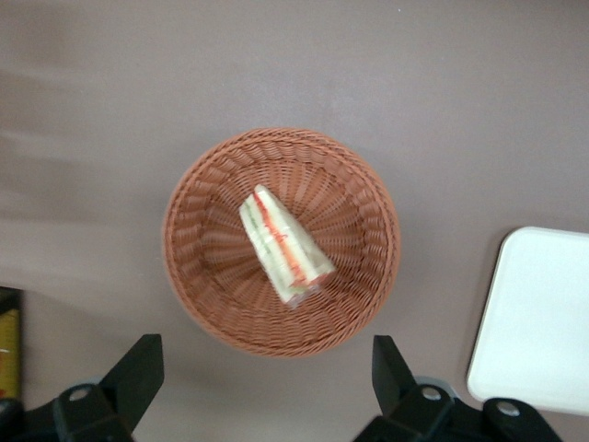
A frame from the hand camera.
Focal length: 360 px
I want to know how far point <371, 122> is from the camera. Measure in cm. Depth: 45.9 cm.
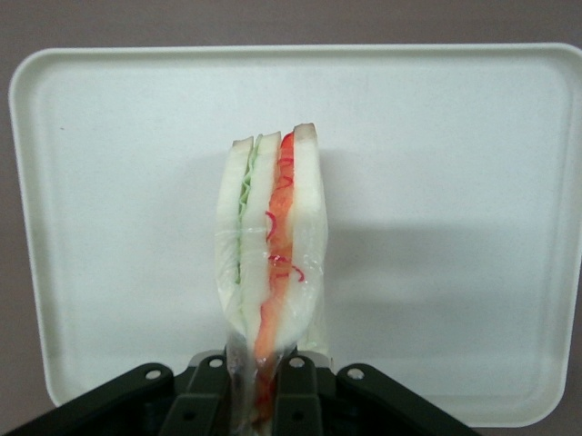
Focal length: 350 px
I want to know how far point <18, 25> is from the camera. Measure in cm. Depth: 23.1 cm.
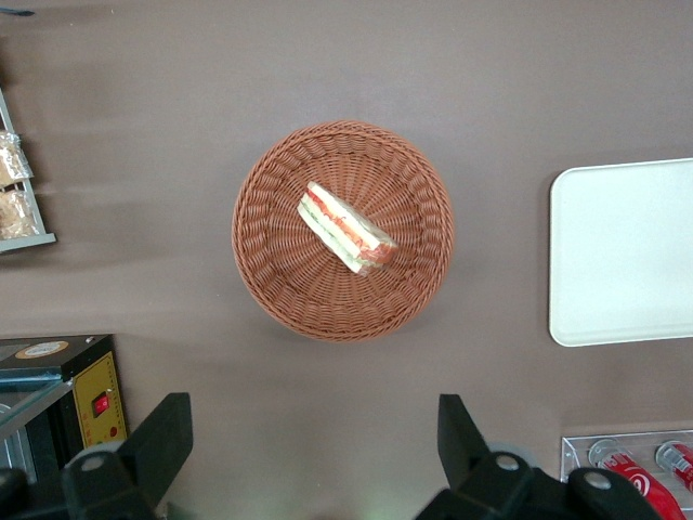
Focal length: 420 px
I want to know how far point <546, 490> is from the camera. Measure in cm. Depth: 10.1 cm.
